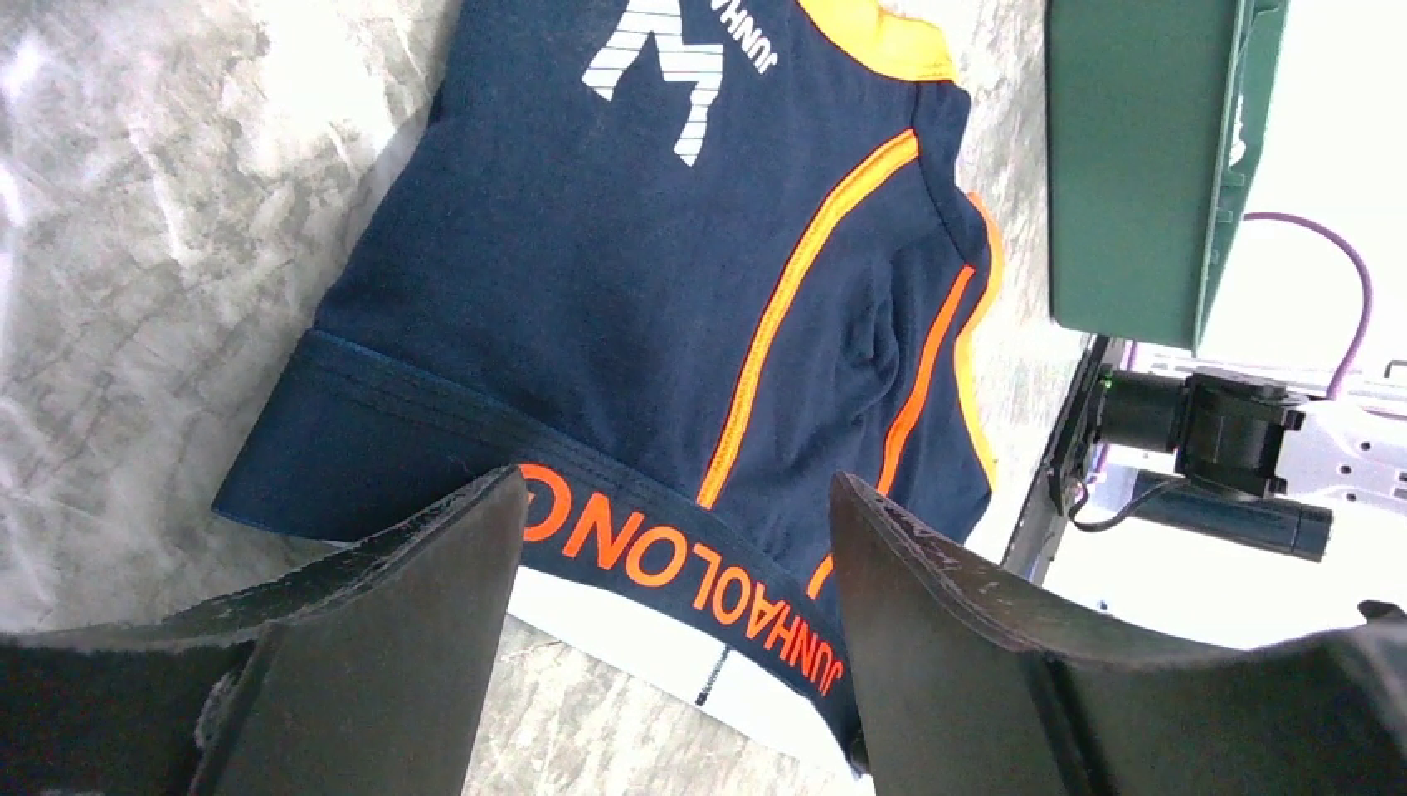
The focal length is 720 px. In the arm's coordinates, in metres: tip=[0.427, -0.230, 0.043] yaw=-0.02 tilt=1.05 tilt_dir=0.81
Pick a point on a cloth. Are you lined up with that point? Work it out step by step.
Cloth: at (657, 299)
Going straight down, the gripper lands at: (594, 464)
Gap right in the image ≈ 0.020 m
Gap up in the image ≈ 0.036 m
Image right, in the arm's axes = (cos(yaw), sin(yaw)) = (cos(-0.02), sin(-0.02)) = (1.000, -0.020)
Image up, in the arm's axes = (-sin(yaw), cos(yaw)) = (0.020, 1.000)
Move = gap right × image right + gap up × image up = 0.020 × (1.000, -0.020) + 0.036 × (0.020, 1.000) = (0.021, 0.036) m
Goal = tip + move = (0.427, -0.230) + (0.021, 0.036) = (0.448, -0.194) m
Length of the move = √(0.021² + 0.036²) = 0.042 m
Lined up (within 0.02 m)? 0.042 ≥ 0.02, so no
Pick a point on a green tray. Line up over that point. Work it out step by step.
Green tray: at (1160, 65)
Going straight down, the gripper lands at: (594, 464)
Gap right in the image ≈ 0.315 m
Gap up in the image ≈ 0.142 m
Image right, in the arm's axes = (cos(yaw), sin(yaw)) = (cos(-0.02), sin(-0.02)) = (1.000, -0.020)
Image up, in the arm's axes = (-sin(yaw), cos(yaw)) = (0.020, 1.000)
Move = gap right × image right + gap up × image up = 0.315 × (1.000, -0.020) + 0.142 × (0.020, 1.000) = (0.318, 0.136) m
Goal = tip + move = (0.427, -0.230) + (0.318, 0.136) = (0.745, -0.094) m
Length of the move = √(0.318² + 0.136²) = 0.346 m
Lined up before moving (within 0.02 m)? 0.346 ≥ 0.02, so no
